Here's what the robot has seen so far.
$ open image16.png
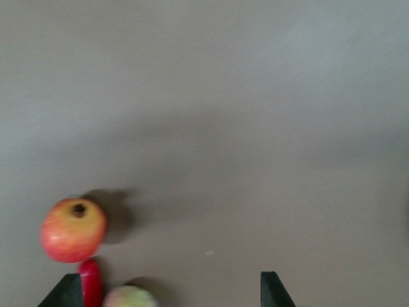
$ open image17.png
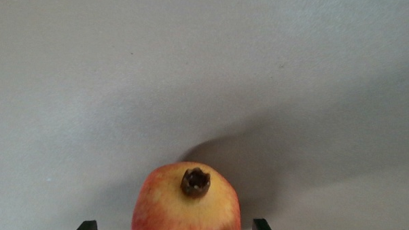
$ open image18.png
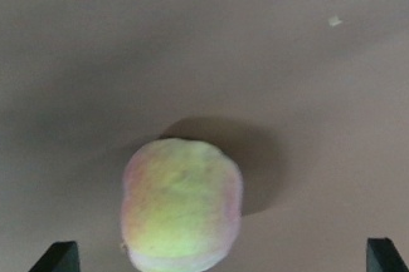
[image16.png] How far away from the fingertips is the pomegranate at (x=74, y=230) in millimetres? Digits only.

239

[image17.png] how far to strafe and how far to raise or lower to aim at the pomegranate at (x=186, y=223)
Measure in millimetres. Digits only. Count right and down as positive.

6, -7

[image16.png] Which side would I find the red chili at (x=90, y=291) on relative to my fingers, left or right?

left

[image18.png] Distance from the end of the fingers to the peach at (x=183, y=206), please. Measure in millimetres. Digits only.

109

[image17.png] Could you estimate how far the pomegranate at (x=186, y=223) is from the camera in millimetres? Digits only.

151

